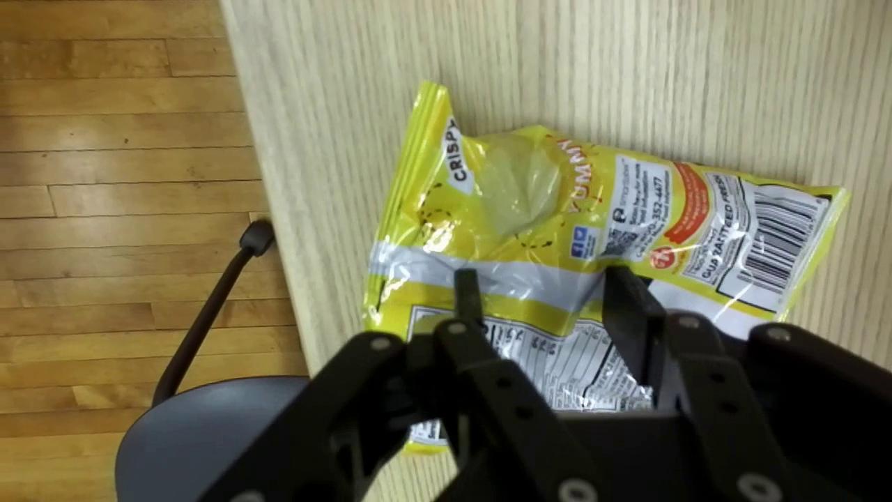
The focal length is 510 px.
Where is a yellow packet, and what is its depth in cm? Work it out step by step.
Pixel: (547, 245)
Edges: (382, 217), (783, 320)
Size in pixels = sqrt((783 - 382)^2 + (320 - 217)^2) = 414 px
True size ≈ 14.0 cm
Depth = focal length * true size / size in pixels = 510 * 14.0 / 414 = 17.2 cm
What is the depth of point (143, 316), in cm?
97.9
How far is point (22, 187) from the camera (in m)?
0.88
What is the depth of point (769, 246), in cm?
16.8
